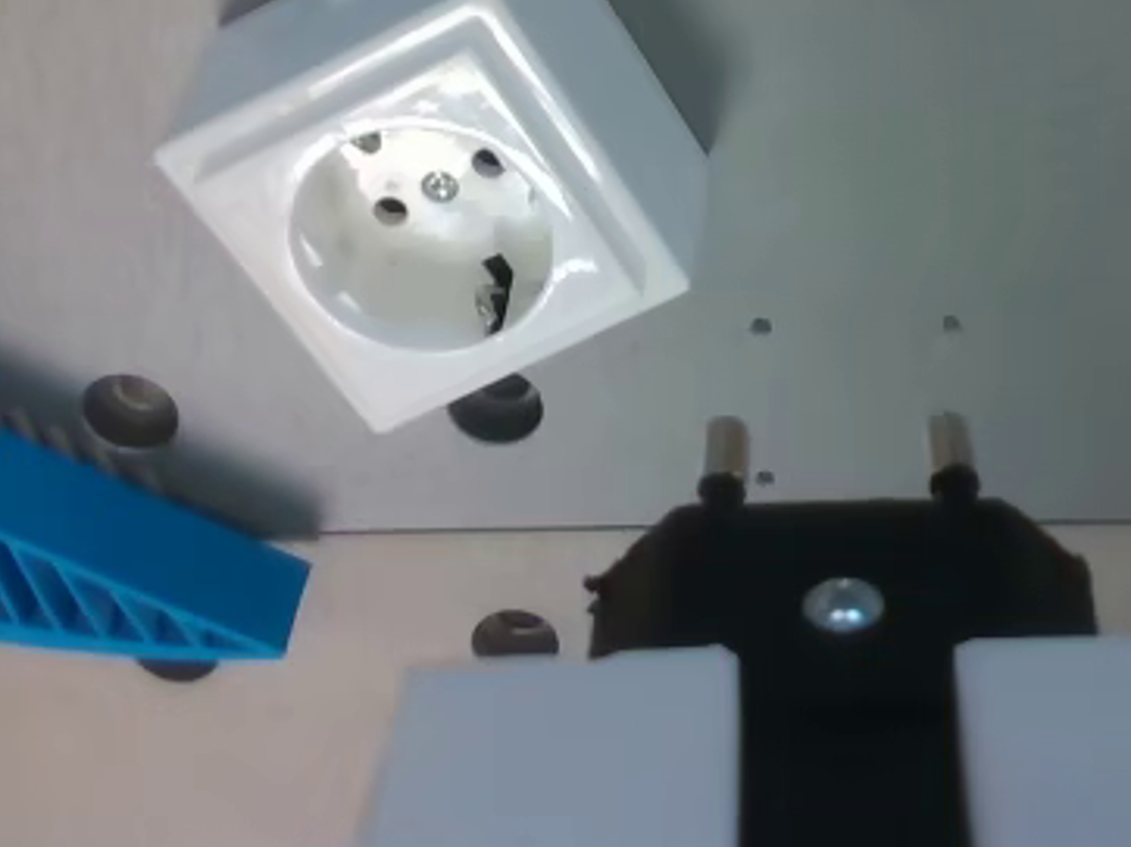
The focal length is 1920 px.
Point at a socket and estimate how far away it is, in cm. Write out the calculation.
Location: (435, 151)
Endpoints: (245, 268), (644, 59)
Apparent size = √((644 - 245)² + (268 - 59)²) = 450 px
Real size ≈ 7.2 cm
Depth = focal length × real size / apparent size = 1920 × 7.2 / 450 = 30.7 cm
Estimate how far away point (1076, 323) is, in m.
0.357
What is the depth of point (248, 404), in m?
0.365
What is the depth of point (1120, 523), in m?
0.382
